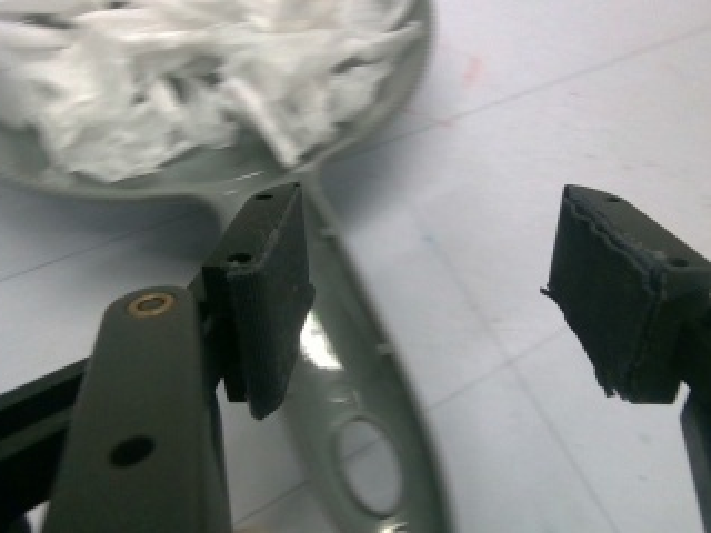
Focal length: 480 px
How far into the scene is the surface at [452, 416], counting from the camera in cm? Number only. 13.9
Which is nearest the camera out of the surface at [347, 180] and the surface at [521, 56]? surface at [347, 180]
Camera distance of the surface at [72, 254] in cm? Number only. 15.3
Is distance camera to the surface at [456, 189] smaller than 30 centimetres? yes
